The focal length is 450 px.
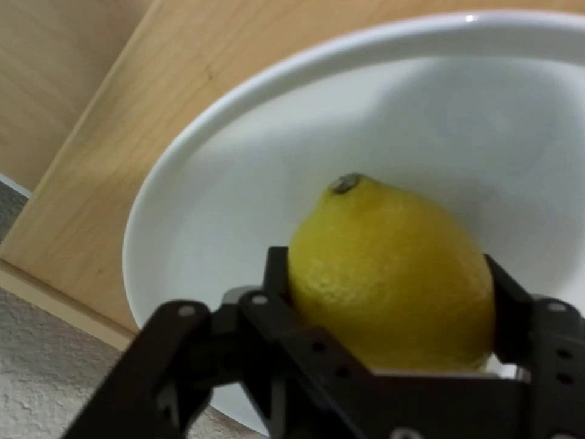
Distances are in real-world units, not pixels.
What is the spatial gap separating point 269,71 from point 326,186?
0.050 metres

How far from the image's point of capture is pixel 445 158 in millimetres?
152

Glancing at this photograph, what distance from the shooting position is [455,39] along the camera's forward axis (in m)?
0.119

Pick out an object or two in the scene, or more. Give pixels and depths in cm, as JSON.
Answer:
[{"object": "lemon", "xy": [393, 292], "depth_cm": 12.5}]

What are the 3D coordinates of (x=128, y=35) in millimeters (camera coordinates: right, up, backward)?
(-66, 74, -182)

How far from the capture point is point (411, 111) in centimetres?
14.2

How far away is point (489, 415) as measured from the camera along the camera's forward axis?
0.276 ft

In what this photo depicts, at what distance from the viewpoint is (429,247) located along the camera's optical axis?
0.430ft

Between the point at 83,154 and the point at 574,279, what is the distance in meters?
0.201

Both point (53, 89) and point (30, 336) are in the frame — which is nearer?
point (53, 89)

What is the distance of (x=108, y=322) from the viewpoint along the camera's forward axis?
0.250m

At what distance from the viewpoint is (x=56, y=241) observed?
21.5cm

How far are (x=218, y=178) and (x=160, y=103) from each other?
33 millimetres

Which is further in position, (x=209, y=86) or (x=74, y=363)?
(x=74, y=363)

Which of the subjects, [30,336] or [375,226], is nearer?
[375,226]

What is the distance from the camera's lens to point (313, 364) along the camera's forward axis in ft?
0.290

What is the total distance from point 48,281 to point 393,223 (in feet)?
0.624

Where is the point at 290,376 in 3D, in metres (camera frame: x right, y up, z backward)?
(0.000, -0.033, -0.093)
